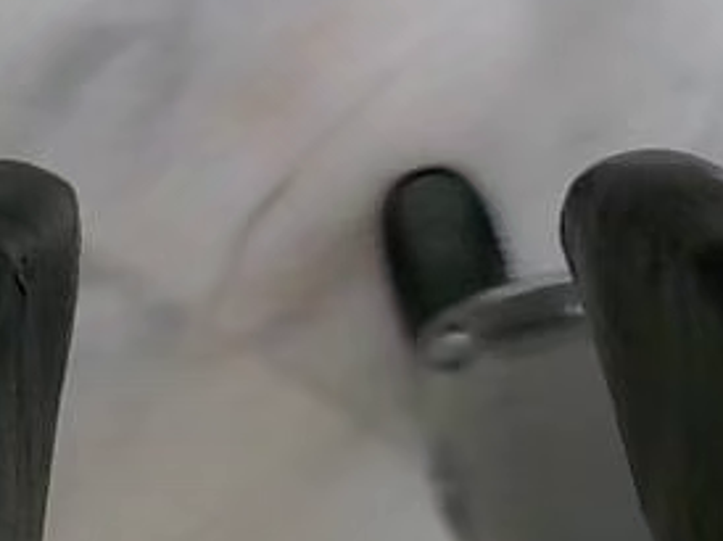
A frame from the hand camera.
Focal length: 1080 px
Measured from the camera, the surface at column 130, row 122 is 65.0 centimeters away.
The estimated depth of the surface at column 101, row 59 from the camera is 64.4 centimeters.
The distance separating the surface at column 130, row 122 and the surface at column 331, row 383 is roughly 20.3 centimeters.
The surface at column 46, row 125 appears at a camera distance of 64.9 centimeters.
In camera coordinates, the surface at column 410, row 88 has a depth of 65.2 centimeters.
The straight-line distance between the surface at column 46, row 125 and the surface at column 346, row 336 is 22.7 centimeters.
